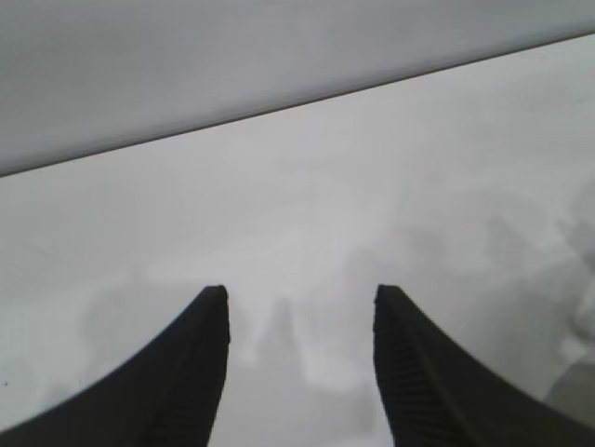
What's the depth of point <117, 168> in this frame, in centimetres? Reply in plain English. Relative to the camera, point <117, 168> sits at a depth of 28.8 centimetres.
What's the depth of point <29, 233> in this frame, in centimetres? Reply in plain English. Relative to the camera, point <29, 233> sits at a depth of 26.8 centimetres.
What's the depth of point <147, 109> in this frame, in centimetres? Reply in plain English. Relative to the camera, point <147, 109> sits at a depth of 30.8 centimetres.
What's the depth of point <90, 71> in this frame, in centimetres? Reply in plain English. Relative to the camera, point <90, 71> sits at a depth of 26.5 centimetres.
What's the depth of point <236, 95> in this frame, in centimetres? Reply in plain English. Relative to the camera, point <236, 95> sits at a depth of 32.2 centimetres.
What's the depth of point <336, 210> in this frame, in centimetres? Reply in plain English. Relative to the camera, point <336, 210> sits at a depth of 29.5 centimetres.
